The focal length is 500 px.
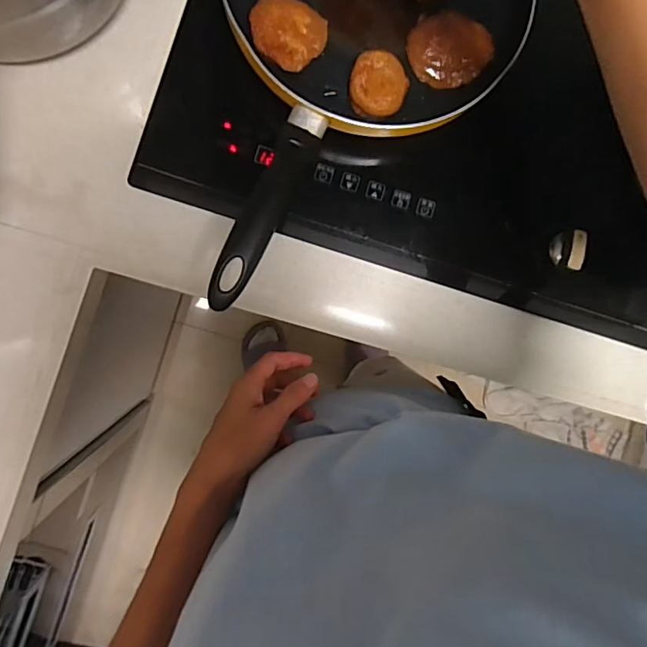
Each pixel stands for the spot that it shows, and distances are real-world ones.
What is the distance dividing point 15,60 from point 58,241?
0.511 ft

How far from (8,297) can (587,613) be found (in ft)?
1.61

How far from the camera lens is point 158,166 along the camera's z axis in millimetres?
465

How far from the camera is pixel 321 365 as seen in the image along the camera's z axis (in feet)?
4.46

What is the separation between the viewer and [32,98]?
457 millimetres

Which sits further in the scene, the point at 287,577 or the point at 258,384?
the point at 258,384

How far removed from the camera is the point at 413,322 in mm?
505

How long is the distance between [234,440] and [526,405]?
3.644 feet

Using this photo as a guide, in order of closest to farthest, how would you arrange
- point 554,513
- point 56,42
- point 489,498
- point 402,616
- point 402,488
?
point 402,616 < point 554,513 < point 489,498 < point 402,488 < point 56,42

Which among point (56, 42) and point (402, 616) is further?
point (56, 42)

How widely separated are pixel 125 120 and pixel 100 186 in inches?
2.55

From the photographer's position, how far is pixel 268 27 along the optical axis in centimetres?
44.0

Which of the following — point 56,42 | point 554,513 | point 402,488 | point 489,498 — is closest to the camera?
point 554,513

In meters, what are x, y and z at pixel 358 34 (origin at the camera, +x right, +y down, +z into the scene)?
(0.035, -0.283, 0.463)

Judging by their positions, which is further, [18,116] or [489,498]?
[18,116]

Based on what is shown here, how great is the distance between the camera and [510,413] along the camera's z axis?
130.0 centimetres

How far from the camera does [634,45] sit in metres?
0.24

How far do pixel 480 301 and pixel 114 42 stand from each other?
0.43 meters

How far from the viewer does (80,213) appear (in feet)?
1.52

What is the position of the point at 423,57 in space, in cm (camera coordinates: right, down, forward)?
(9.9, -26.0, 46.1)

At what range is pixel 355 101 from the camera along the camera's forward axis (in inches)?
17.94

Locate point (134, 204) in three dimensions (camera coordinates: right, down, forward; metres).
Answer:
(-0.172, -0.112, 0.463)

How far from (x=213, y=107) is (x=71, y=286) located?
21.2 centimetres
